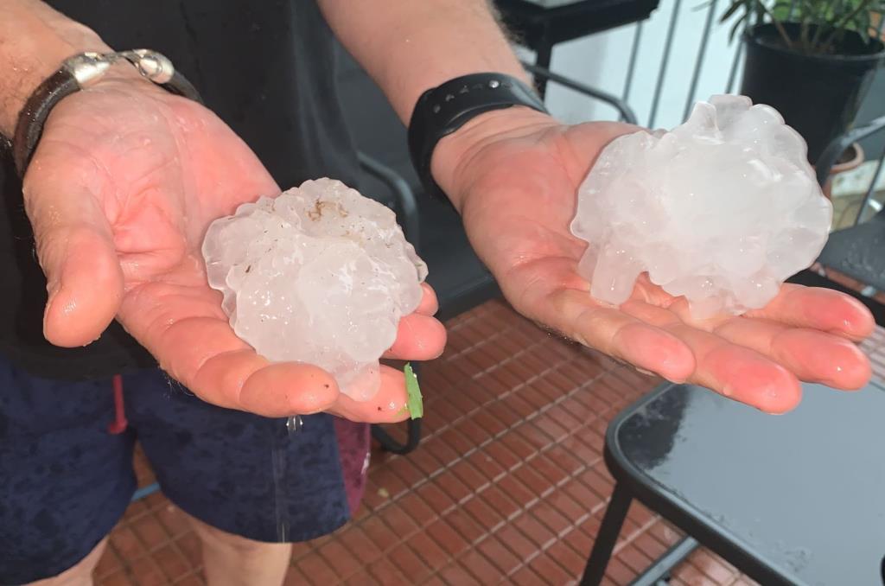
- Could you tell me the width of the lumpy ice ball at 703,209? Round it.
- approx. 9 centimetres
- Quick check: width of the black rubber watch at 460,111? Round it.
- approx. 2 centimetres
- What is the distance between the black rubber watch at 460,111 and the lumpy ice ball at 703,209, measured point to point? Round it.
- approx. 12 centimetres
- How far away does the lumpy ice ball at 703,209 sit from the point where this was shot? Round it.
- approx. 46 centimetres
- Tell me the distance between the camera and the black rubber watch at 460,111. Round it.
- approx. 52 centimetres
